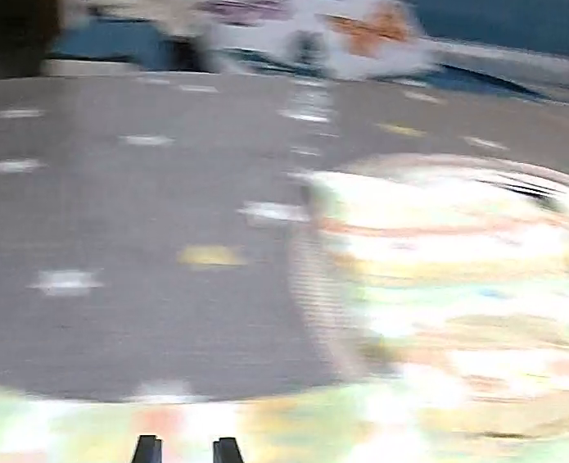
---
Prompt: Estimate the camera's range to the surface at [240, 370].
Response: about 9.8 inches

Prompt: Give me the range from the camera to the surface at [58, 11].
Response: about 73.6 inches

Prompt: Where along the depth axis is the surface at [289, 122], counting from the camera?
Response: about 19.5 inches

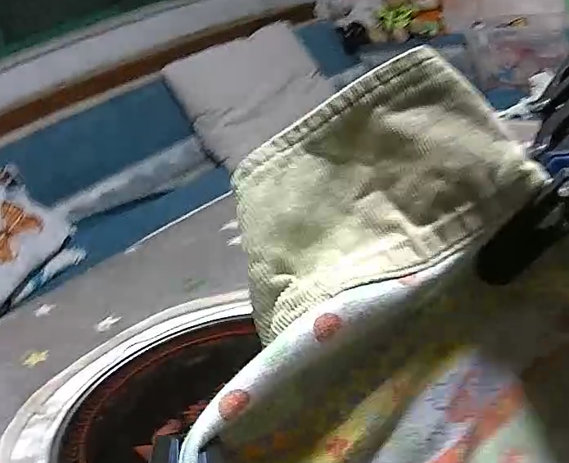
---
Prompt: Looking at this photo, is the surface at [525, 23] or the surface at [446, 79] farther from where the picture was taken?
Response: the surface at [525, 23]

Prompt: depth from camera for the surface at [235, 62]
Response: about 85.5 inches

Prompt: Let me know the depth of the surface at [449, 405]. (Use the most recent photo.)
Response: about 7.8 inches

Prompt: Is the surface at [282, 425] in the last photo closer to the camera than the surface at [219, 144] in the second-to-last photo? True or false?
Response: true

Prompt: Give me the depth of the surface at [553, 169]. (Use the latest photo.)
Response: about 8.0 inches

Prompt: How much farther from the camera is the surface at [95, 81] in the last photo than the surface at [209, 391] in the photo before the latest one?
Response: 77.8 inches

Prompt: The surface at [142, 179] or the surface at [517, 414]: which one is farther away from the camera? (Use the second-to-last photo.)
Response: the surface at [142, 179]

